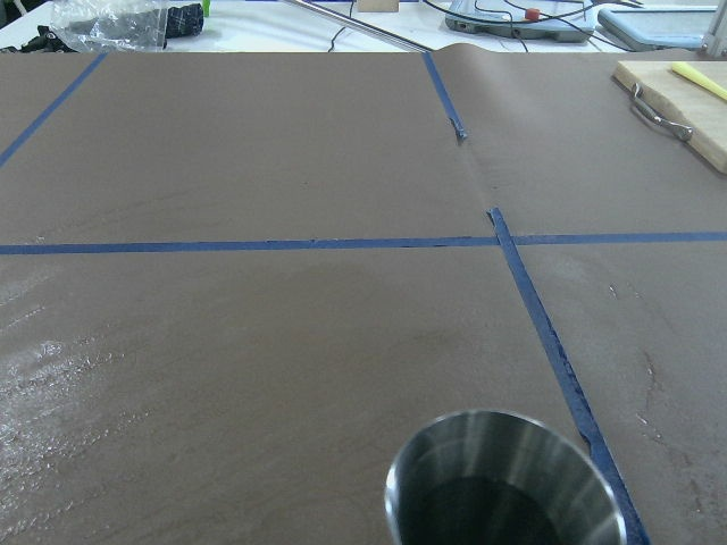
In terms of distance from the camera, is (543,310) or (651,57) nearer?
(543,310)

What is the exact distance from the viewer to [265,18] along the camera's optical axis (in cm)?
114.0

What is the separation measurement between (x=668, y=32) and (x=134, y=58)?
3.188 ft

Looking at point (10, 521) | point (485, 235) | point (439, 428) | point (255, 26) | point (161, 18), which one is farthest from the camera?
point (255, 26)

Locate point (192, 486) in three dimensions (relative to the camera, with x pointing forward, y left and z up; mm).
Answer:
(230, 75, -92)

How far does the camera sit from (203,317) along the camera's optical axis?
1.013 feet

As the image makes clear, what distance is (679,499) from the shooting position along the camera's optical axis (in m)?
0.229

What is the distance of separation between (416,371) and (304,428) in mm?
66

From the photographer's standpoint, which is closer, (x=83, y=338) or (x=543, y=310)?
(x=83, y=338)

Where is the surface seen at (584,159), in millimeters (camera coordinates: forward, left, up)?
(465, -194, 102)

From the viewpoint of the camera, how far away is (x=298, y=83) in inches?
23.19

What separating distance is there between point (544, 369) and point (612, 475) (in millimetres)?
62

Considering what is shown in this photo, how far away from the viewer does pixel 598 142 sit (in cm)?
49.1

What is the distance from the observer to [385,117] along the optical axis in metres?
0.525

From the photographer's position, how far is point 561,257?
359 millimetres

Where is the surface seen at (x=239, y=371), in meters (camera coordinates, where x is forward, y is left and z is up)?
(0.279, 0.066, -0.051)

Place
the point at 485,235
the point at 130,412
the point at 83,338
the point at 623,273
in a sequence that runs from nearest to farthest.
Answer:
the point at 130,412 → the point at 83,338 → the point at 623,273 → the point at 485,235

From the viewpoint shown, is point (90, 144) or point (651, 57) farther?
point (651, 57)

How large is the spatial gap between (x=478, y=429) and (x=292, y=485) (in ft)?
0.421

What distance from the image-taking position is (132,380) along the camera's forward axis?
27.3 centimetres

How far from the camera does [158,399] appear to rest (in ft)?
0.870

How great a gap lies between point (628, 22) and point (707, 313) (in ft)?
3.220

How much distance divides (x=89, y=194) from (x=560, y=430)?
371mm
